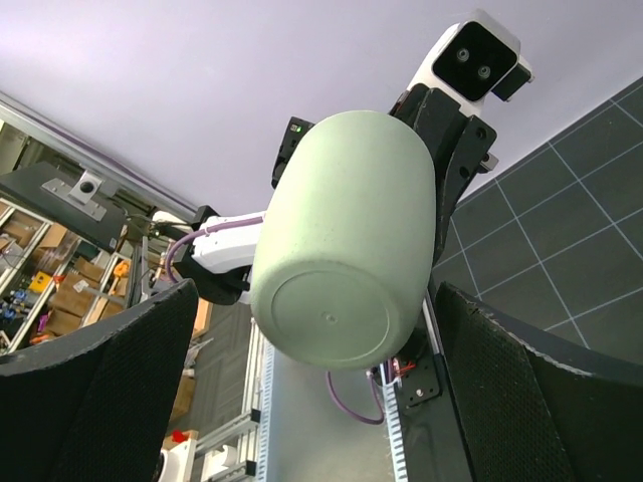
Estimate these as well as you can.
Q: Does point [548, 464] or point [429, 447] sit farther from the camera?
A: Point [429, 447].
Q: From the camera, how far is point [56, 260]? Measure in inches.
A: 148.8 in.
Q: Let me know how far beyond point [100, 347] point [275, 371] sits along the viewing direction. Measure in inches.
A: 35.9 in.
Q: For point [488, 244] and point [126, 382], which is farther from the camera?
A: Point [488, 244].
